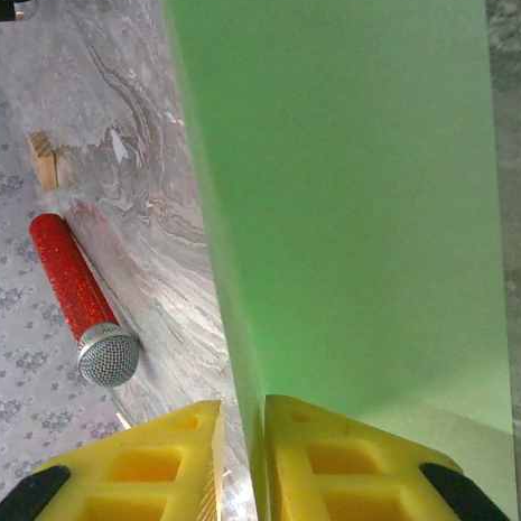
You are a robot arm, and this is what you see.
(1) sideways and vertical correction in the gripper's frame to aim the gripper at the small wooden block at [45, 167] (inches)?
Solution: Left 7.3 inches / down 1.2 inches
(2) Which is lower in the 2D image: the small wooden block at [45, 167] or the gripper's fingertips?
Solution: The gripper's fingertips
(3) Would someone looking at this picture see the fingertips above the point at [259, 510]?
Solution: Yes
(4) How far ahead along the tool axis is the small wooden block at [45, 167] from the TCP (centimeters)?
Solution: About 34.0 centimeters
